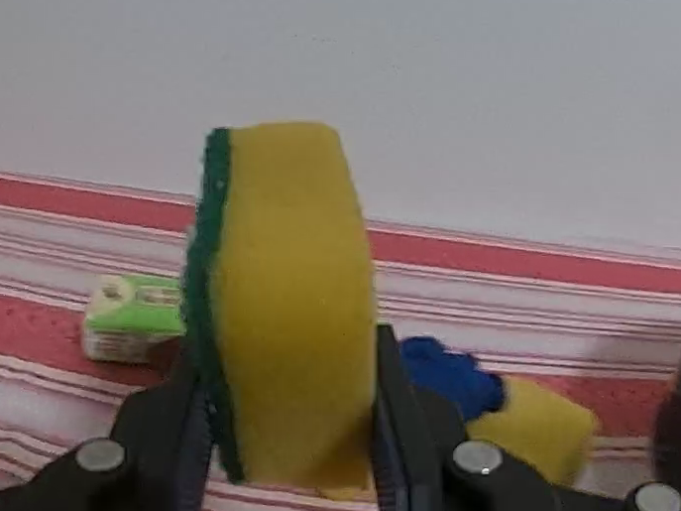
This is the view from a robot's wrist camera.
Carrying the green-and-white carton @ (134, 320) to the yellow sponge means a horizontal move to the right in the frame.
the depth move for the green-and-white carton @ (134, 320) to reach the yellow sponge, relative to the camera, is closer
